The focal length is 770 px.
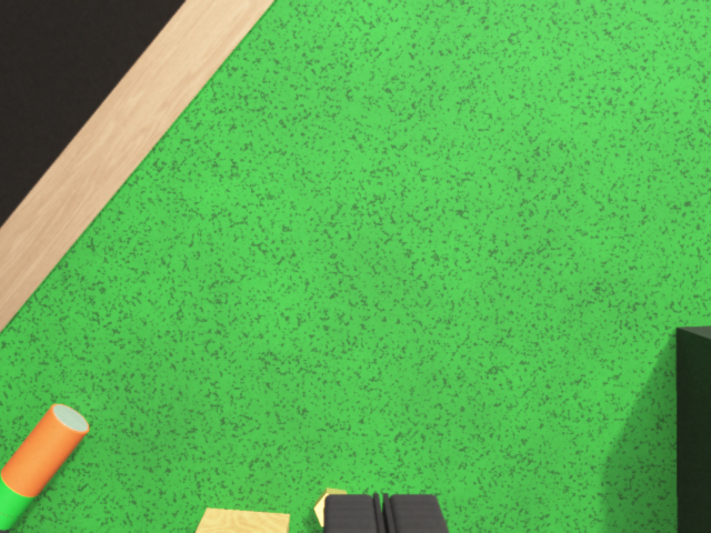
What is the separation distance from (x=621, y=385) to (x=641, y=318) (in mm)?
34

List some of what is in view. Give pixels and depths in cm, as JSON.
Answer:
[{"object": "battery", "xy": [27, 471], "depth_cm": 35.3}]

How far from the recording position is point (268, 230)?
36.7 centimetres

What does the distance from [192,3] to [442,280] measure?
1.015 metres

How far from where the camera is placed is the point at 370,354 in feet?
1.220

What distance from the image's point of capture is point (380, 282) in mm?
370

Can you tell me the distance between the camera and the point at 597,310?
37.1 cm

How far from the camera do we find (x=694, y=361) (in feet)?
1.155

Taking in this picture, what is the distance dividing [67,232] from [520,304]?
1052 millimetres

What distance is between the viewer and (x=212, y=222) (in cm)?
36.7

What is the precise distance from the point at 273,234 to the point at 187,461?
11.9cm

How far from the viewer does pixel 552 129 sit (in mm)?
365

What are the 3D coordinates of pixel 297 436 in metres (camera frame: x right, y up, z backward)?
(-0.028, -0.083, -0.374)

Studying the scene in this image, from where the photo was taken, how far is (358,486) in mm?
376

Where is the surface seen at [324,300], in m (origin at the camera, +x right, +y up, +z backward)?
(-0.015, -0.016, -0.370)
